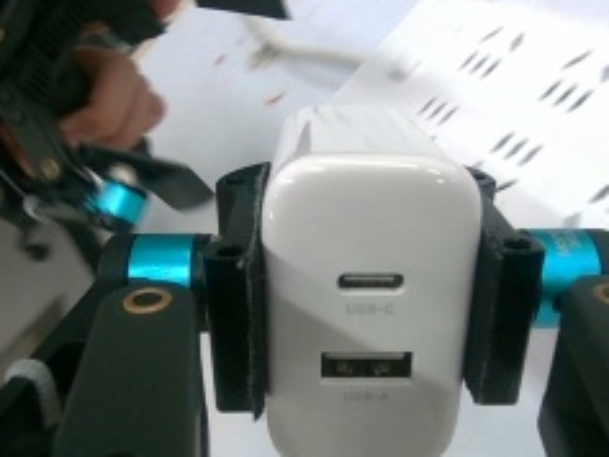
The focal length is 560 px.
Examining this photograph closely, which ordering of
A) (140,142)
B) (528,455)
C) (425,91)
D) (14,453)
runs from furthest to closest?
(140,142) > (425,91) > (528,455) > (14,453)

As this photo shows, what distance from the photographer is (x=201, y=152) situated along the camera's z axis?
0.38 metres

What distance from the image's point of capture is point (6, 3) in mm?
201

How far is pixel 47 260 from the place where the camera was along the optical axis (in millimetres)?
2053

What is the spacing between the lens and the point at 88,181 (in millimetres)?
183

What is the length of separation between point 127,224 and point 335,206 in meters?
0.12

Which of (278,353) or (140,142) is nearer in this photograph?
(278,353)

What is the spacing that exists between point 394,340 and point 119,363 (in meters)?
0.04

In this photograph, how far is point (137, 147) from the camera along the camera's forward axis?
0.28 meters

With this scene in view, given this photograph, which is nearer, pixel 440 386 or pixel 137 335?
pixel 137 335

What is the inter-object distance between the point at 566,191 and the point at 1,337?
2.17m

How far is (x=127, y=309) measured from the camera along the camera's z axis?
75mm

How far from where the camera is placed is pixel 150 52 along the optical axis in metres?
0.52

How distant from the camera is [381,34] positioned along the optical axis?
12.90 inches

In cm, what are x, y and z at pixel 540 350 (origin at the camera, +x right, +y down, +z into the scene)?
(7.9, 4.1, 18.5)

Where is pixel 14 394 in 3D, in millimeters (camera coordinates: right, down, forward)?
(-36, 20, 68)

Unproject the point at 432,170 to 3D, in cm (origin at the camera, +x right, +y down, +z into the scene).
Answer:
(1.9, -0.8, 8.3)

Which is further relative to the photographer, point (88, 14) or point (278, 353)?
point (88, 14)

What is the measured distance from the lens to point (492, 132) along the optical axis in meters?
0.21

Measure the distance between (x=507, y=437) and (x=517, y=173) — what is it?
8.7cm

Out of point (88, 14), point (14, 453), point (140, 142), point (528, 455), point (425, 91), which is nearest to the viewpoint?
point (14, 453)
